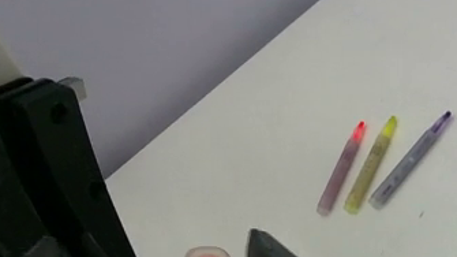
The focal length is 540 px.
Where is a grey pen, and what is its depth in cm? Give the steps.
Location: (423, 144)
Edges: (373, 206), (450, 111)
Apparent span = sqrt((450 - 373)**2 + (206 - 111)**2) = 122 px
True span ~ 10.4 cm
Distance = focal length * true span / apparent span = 540 * 10.4 / 122 = 46.0 cm
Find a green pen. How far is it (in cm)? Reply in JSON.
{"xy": [373, 163], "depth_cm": 47.9}
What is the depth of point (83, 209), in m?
0.198
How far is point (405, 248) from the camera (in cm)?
41.4
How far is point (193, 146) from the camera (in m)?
0.707
